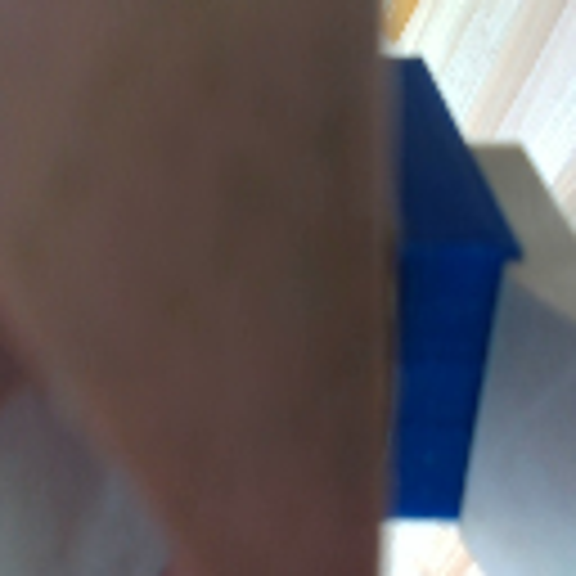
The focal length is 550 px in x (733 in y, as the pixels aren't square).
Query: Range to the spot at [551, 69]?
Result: about 51.1 centimeters
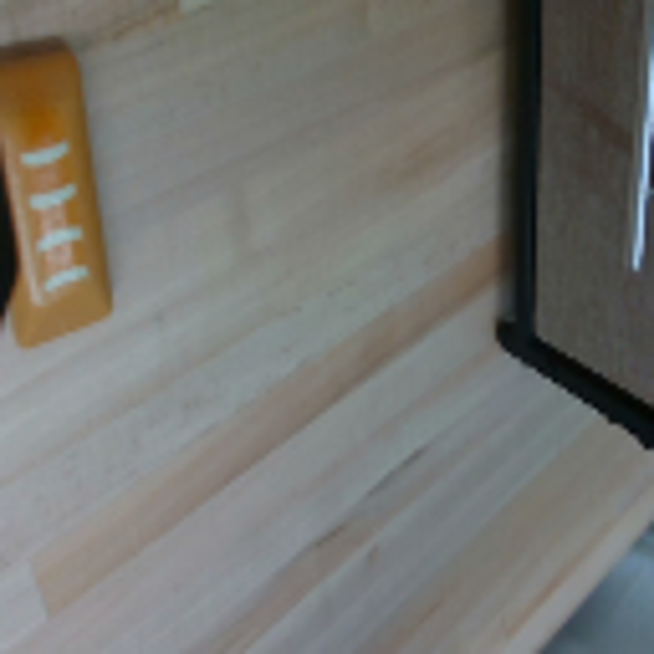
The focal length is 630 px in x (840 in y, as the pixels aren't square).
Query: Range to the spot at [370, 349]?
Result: about 47.0 centimeters
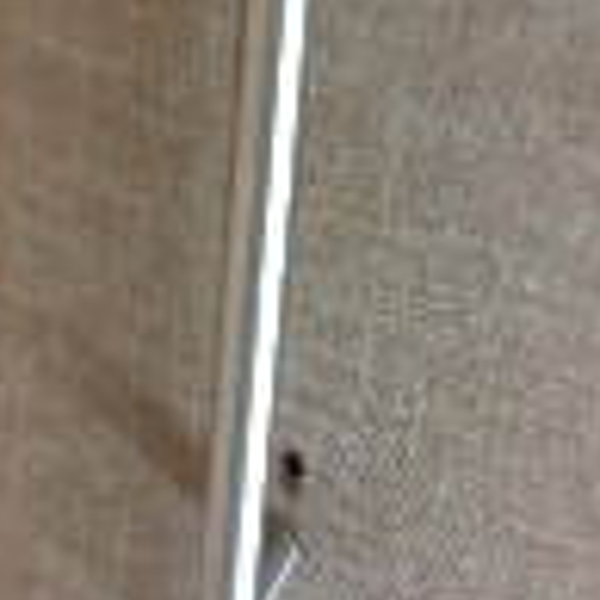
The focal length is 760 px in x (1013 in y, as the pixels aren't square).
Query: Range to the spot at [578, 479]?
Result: about 15.5 centimeters
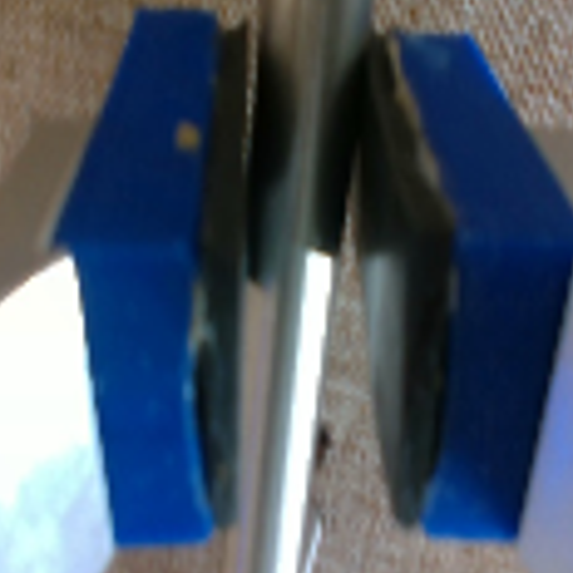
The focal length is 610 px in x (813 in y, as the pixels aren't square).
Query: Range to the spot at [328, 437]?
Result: about 25.4 centimeters
